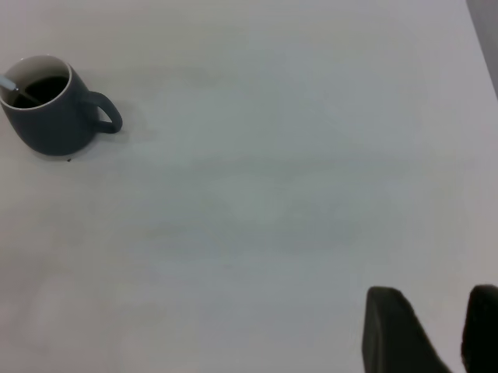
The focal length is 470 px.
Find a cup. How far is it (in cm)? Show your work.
Pixel: (50, 116)
Edge pixels: (17, 133), (84, 85)
Span in the image = √((84 − 17)² + (133 − 85)²) = 82 px
Real span ≈ 9.3 cm
Depth = focal length × real span / span in the image = 470 × 9.3 / 82 = 53.3 cm
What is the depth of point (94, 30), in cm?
66.8
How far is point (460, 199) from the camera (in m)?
0.527
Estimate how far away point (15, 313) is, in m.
0.470
